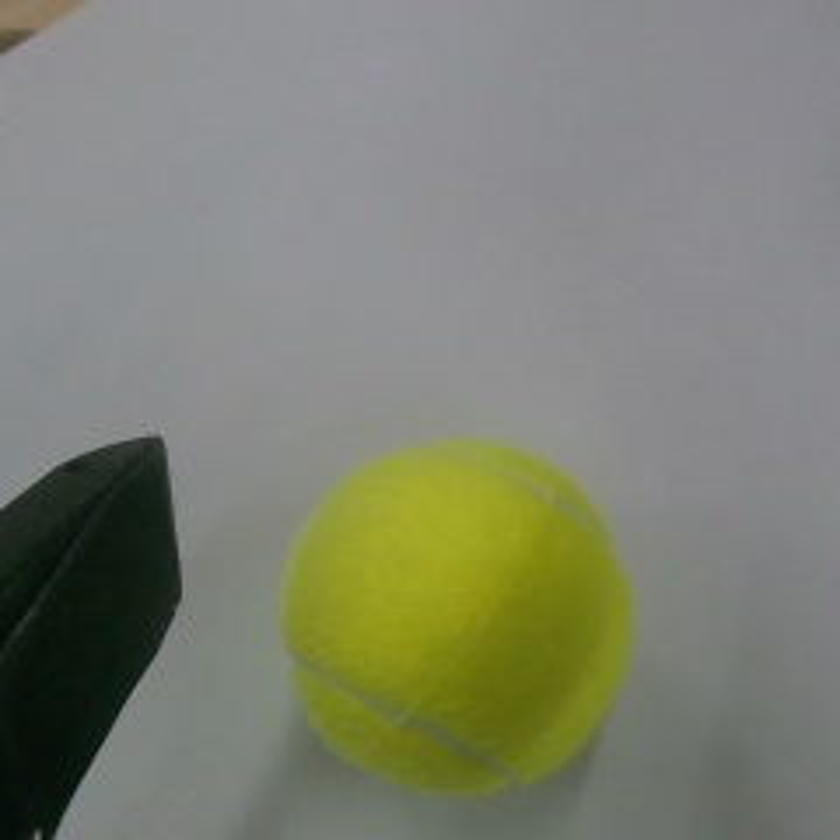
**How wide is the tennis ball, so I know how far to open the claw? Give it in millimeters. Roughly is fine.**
around 63 mm

